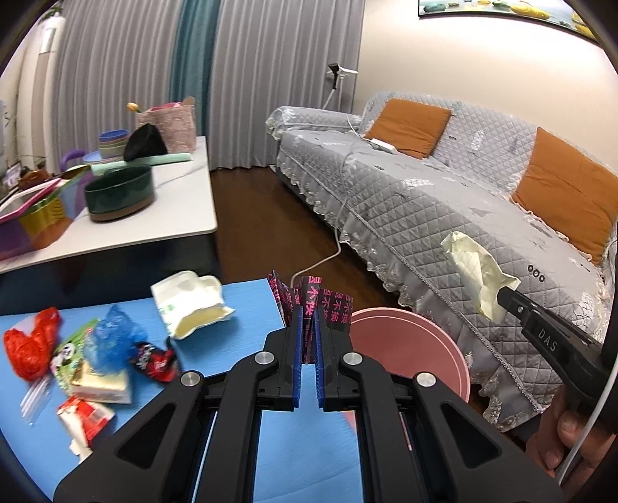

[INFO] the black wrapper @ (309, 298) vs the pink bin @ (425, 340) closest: black wrapper
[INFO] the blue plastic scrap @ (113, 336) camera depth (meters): 0.159
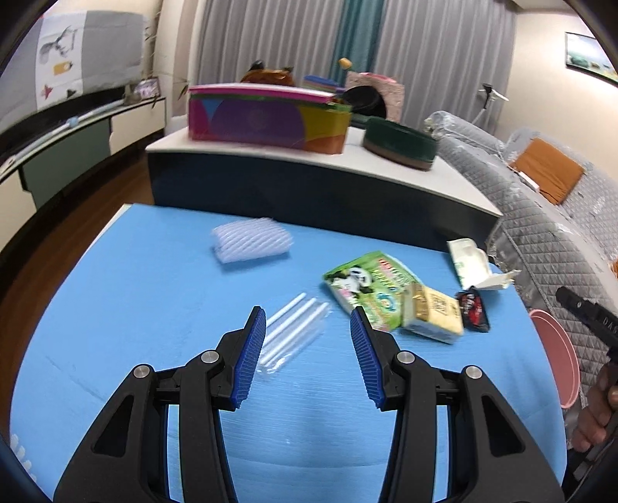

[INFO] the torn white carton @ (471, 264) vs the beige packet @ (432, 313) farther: torn white carton
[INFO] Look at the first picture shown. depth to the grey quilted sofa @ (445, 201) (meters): 0.532
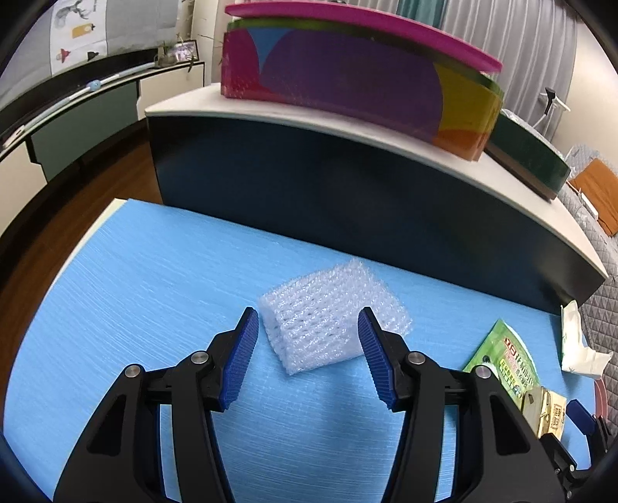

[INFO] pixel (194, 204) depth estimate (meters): 0.202
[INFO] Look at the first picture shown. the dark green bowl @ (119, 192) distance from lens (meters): 0.272
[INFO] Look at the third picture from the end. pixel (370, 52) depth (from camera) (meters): 1.574
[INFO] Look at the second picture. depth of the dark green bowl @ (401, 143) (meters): 0.333
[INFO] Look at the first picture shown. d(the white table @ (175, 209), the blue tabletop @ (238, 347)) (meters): 0.234
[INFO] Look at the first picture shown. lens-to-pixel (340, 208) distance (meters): 0.943
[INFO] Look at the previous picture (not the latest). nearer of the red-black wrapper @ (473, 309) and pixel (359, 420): pixel (359, 420)
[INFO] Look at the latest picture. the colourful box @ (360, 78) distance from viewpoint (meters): 0.131
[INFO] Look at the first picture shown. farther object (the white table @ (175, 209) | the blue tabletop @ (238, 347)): white table
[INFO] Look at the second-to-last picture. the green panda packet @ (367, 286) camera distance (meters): 0.257
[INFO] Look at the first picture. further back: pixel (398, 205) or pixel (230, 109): pixel (230, 109)
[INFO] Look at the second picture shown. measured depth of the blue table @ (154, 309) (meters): 0.197
